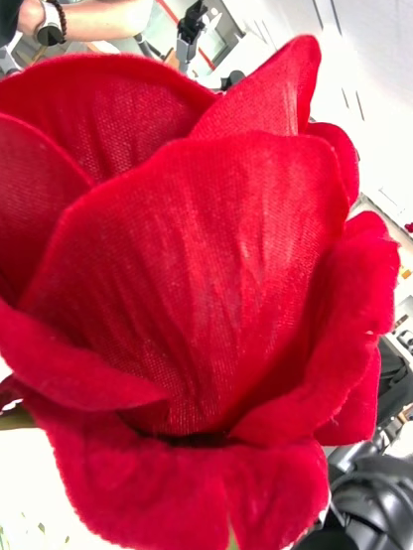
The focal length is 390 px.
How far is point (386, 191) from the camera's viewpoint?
4298 millimetres

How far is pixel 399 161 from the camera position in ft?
13.401

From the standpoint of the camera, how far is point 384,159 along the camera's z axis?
4.189 meters

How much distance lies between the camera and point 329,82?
13.846ft

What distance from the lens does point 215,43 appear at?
15.528 feet
